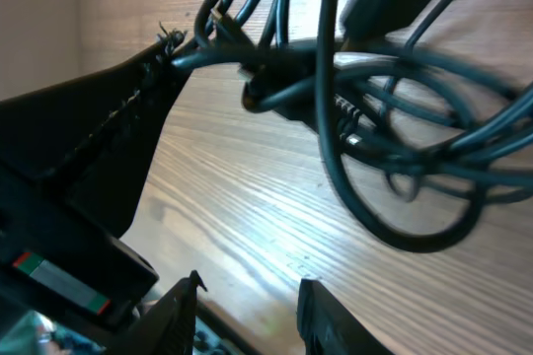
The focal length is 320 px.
To point right at the black housing at <56, 148>, I need to shift 2.1 inches left and 1.6 inches up.
The three-part move needed to put the fingertips on the small red-and-green strip at <30, 261> is 2.3 inches left, 0.6 inches up and 0.2 inches back.
